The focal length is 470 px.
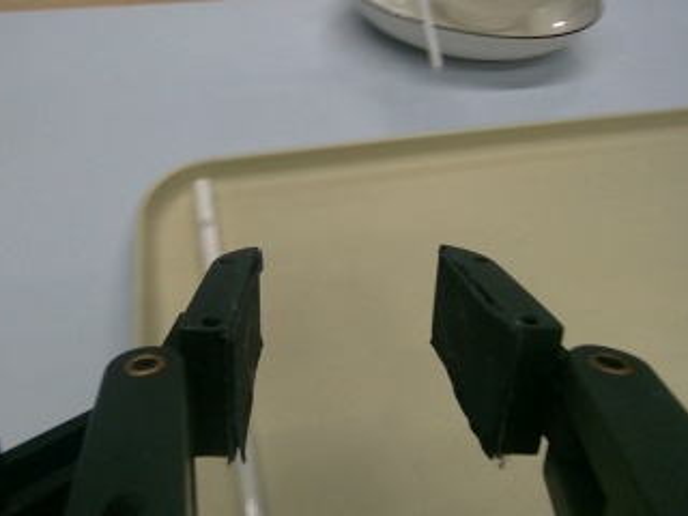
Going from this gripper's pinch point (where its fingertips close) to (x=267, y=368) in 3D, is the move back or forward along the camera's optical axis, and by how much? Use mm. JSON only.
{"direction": "forward", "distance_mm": 47}

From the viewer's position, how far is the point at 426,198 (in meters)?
0.226

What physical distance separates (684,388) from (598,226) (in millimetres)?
79

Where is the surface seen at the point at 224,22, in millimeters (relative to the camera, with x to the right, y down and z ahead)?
(-90, -177, 342)

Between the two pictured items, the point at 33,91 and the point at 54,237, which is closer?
the point at 54,237

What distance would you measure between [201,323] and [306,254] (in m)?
0.120

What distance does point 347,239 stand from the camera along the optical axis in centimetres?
20.4

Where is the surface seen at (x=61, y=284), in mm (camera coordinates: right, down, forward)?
(-113, 11, 176)

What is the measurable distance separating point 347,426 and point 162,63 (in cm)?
26.2

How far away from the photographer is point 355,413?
154 mm

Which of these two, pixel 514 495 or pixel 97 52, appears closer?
pixel 514 495

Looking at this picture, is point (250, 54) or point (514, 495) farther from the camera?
point (250, 54)

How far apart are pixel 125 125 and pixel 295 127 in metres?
0.094

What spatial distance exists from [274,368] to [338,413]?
2.7cm

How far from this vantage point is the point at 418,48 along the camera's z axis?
0.336 metres

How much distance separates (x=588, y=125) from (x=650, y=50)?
0.156 meters

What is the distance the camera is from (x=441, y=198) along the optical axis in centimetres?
22.7

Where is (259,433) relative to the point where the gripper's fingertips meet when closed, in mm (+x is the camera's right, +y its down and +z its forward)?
(-26, 48, 32)

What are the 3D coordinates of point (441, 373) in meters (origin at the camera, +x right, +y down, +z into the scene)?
(0.034, 0.040, 0.167)

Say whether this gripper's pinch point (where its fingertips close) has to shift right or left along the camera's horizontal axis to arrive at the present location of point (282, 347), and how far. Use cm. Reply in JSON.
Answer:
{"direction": "left", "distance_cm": 2.1}

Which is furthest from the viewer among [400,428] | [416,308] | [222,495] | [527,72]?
[527,72]

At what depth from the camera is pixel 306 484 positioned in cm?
13.8

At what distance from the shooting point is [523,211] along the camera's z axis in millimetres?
227

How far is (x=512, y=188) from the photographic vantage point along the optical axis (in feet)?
0.780

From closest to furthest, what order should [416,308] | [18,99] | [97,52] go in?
[416,308]
[18,99]
[97,52]

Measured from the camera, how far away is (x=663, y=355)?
18.2 centimetres

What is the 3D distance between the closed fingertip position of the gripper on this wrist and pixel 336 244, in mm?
89
